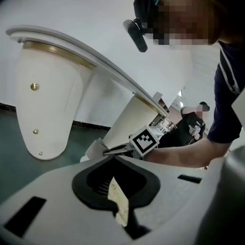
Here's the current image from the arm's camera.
Which one's further back, the cloth at 91,152 or pixel 147,150?
the cloth at 91,152

Which one is more distant from the lens: pixel 147,111 or pixel 58,88?
pixel 147,111

Please report the distance between the lens and pixel 92,97. I need it in cm.
roughly 74.6 centimetres

